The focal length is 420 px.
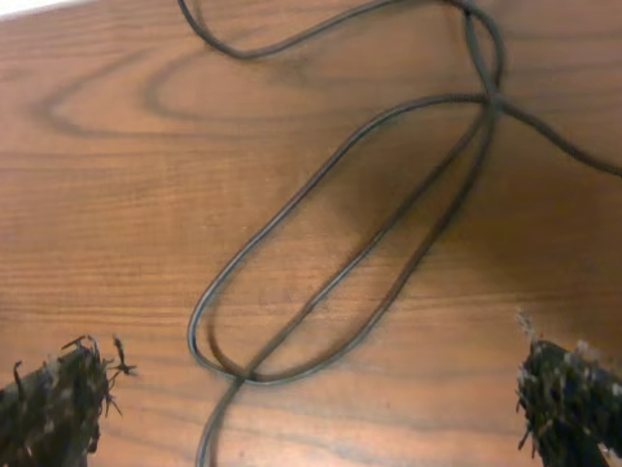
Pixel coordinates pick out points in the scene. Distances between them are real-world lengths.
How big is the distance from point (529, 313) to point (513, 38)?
170 mm

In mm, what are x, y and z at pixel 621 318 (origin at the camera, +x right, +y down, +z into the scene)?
(159, 43, 216)

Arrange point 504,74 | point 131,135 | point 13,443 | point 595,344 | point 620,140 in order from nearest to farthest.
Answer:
point 13,443
point 595,344
point 620,140
point 504,74
point 131,135

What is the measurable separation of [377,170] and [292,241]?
0.07 m

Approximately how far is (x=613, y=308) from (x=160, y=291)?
0.26 metres

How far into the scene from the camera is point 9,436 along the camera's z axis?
0.07m

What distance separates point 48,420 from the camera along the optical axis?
7.8 cm

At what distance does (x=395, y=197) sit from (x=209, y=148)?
0.425 ft

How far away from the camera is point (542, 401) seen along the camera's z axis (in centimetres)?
8.3

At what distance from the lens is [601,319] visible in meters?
0.22

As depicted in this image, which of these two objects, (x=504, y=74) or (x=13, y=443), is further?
(x=504, y=74)

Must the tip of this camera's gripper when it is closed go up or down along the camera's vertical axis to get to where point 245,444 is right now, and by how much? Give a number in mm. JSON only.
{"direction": "down", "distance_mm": 84}

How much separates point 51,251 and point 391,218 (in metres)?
0.23

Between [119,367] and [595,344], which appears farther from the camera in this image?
[119,367]

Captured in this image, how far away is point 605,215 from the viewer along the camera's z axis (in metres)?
0.23

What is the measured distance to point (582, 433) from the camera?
0.07 metres

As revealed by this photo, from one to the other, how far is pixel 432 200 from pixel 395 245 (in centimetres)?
3.5

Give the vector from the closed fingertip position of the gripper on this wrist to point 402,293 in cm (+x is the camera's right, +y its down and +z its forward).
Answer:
(5.4, 0.0, 14.5)

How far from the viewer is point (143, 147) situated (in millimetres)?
295

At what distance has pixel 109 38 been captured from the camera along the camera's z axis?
325 millimetres

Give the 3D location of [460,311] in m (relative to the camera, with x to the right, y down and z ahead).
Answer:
(0.082, 0.043, 0.231)

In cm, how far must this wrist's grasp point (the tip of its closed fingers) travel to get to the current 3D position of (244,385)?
16.2

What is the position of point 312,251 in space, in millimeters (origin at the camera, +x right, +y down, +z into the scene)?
(1, 11, 255)

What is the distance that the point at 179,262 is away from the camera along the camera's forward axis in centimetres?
26.9

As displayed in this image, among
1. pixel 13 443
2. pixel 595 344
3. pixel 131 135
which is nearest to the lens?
pixel 13 443

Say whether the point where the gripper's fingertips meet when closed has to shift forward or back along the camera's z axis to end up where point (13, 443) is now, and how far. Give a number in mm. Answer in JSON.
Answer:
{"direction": "back", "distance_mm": 25}

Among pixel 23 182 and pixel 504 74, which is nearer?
pixel 504 74
